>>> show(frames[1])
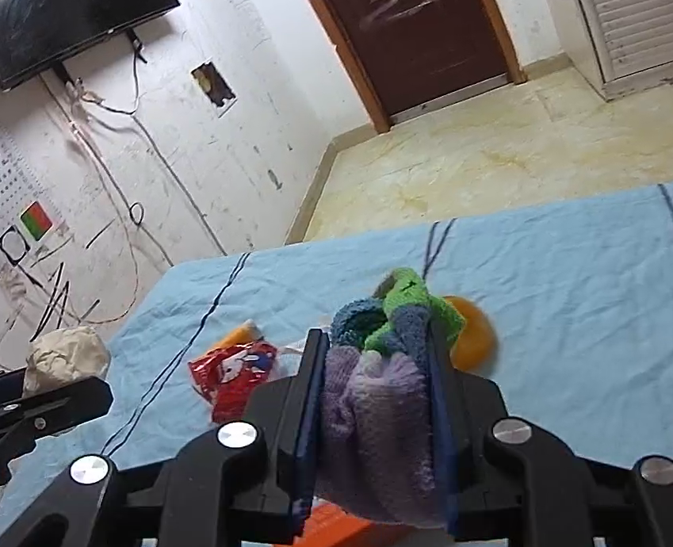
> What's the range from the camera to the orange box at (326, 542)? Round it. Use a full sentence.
The orange box at (326, 542) lies at roughly 18 cm from the camera.
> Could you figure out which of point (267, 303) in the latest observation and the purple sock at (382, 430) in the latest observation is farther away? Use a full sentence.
Looking at point (267, 303) in the latest observation and the purple sock at (382, 430) in the latest observation, the one further back is point (267, 303) in the latest observation.
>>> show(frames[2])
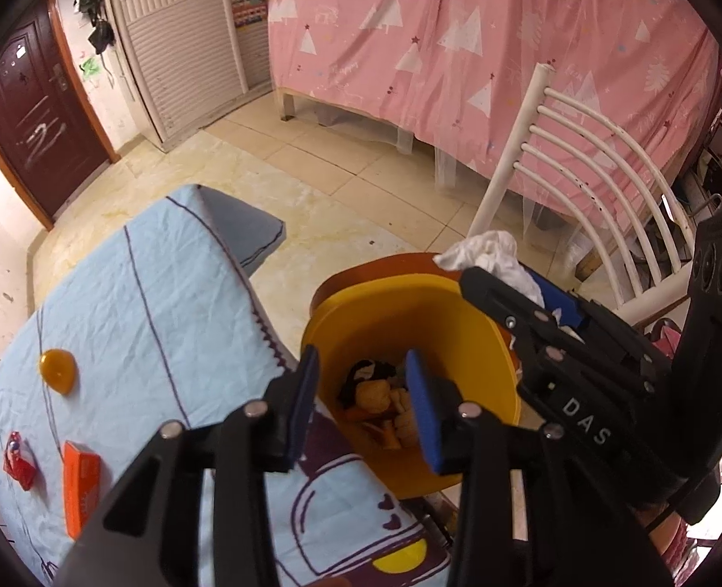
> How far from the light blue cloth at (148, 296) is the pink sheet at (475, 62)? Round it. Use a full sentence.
In the real scene, the pink sheet at (475, 62) and the light blue cloth at (148, 296) are separated by 119 cm, point to point.
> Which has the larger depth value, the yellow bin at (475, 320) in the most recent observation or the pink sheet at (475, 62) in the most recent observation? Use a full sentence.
Of the yellow bin at (475, 320) in the most recent observation and the pink sheet at (475, 62) in the most recent observation, the one sitting further away is the pink sheet.
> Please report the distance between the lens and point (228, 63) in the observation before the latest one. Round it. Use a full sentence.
The camera depth at point (228, 63) in the observation before the latest one is 197 cm.
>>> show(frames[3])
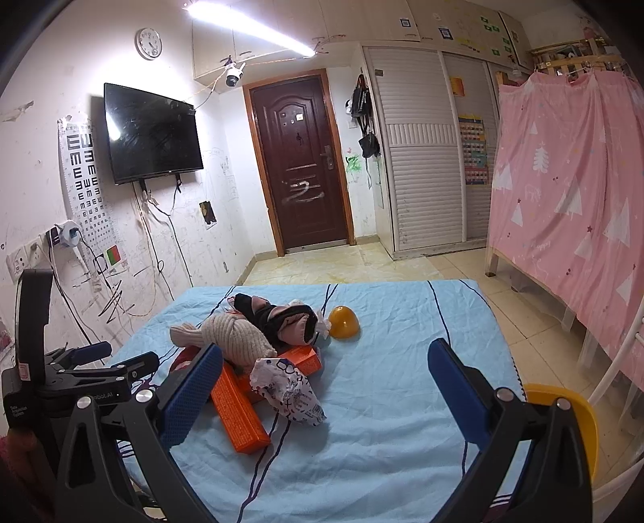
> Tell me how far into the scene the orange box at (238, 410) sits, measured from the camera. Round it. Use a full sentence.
The z-distance from the camera to the orange box at (238, 410) is 18 cm.
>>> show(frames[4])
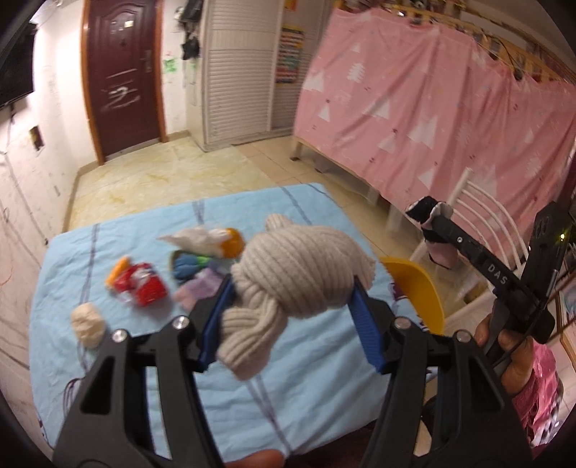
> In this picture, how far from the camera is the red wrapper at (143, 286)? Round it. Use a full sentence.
The z-distance from the camera to the red wrapper at (143, 286) is 21 cm.
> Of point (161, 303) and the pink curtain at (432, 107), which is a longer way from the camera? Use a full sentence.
Depth comparison of point (161, 303) and the pink curtain at (432, 107): the farther is the pink curtain at (432, 107).
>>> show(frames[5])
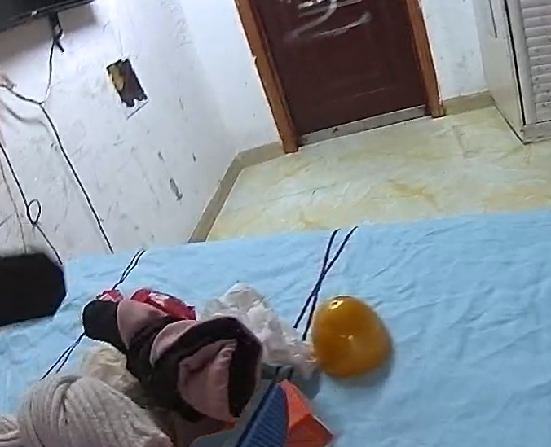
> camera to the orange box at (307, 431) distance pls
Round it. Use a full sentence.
Relative to the camera, the orange box at (307, 431) sits at a depth of 19 cm.
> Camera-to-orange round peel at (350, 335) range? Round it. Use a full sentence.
The distance from the camera to the orange round peel at (350, 335) is 24 cm.
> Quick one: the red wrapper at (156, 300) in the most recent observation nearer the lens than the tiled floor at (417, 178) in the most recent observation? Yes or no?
yes
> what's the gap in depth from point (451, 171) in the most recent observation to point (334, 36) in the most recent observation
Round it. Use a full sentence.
Taking point (451, 171) in the most recent observation as the reference, point (334, 36) in the most recent observation is farther away by 50 cm.
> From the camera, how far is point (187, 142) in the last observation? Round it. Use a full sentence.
From the look of it, point (187, 142) in the last observation is 231 cm from the camera.
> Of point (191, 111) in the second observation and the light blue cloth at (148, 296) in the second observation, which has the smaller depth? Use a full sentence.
Of point (191, 111) in the second observation and the light blue cloth at (148, 296) in the second observation, the lower depth value goes to the light blue cloth at (148, 296) in the second observation.
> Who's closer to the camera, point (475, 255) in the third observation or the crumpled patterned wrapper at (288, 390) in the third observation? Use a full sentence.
Between point (475, 255) in the third observation and the crumpled patterned wrapper at (288, 390) in the third observation, the one more in the foreground is the crumpled patterned wrapper at (288, 390) in the third observation.
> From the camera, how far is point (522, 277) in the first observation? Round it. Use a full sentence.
From where the picture was taken, point (522, 277) in the first observation is about 27 cm away.
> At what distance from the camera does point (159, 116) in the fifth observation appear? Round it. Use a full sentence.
Point (159, 116) in the fifth observation lies at roughly 210 cm from the camera.
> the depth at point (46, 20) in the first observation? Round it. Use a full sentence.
Relative to the camera, point (46, 20) in the first observation sits at a depth of 100 cm.
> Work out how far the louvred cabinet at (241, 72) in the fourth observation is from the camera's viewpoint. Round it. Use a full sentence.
The camera depth at the louvred cabinet at (241, 72) in the fourth observation is 166 cm.
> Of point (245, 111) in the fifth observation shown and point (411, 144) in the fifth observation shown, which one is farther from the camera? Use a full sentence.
Out of point (411, 144) in the fifth observation shown and point (245, 111) in the fifth observation shown, the one further from the camera is point (245, 111) in the fifth observation shown.
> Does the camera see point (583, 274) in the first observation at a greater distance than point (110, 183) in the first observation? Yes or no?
no
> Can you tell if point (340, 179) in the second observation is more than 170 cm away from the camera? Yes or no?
no
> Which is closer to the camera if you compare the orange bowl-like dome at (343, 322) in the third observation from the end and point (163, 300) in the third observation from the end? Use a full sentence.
Measured from the camera, the closer of the orange bowl-like dome at (343, 322) in the third observation from the end and point (163, 300) in the third observation from the end is the orange bowl-like dome at (343, 322) in the third observation from the end.
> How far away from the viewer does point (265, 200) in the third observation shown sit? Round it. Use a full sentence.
The range from the camera to point (265, 200) in the third observation shown is 256 cm.
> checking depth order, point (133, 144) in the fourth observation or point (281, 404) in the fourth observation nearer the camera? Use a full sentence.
Between point (133, 144) in the fourth observation and point (281, 404) in the fourth observation, the one closer to the camera is point (281, 404) in the fourth observation.
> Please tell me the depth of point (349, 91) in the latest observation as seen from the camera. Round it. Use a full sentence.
Looking through the camera, point (349, 91) in the latest observation is about 263 cm away.
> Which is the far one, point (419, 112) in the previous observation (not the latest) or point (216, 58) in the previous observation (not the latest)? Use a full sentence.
Ranking point (419, 112) in the previous observation (not the latest) and point (216, 58) in the previous observation (not the latest) by depth, the farther comes out as point (216, 58) in the previous observation (not the latest).
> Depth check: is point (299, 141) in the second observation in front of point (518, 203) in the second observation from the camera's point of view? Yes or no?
no
